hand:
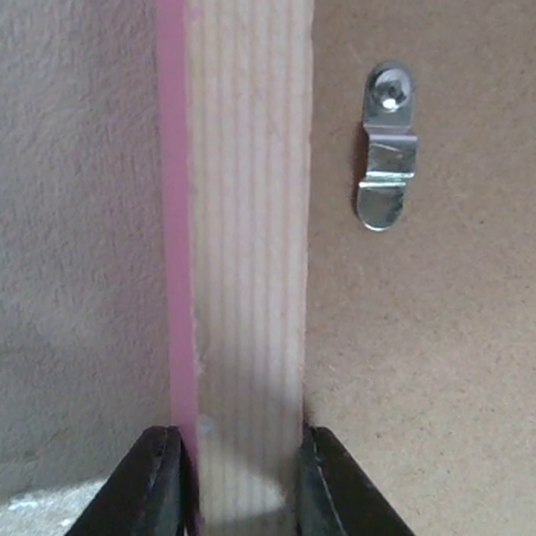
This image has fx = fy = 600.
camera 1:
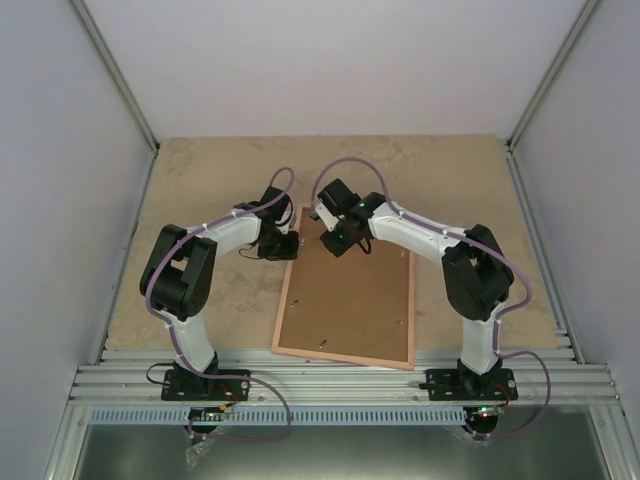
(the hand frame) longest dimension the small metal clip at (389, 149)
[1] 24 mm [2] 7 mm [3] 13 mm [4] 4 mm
1
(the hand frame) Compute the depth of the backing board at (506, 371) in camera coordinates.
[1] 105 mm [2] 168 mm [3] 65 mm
1
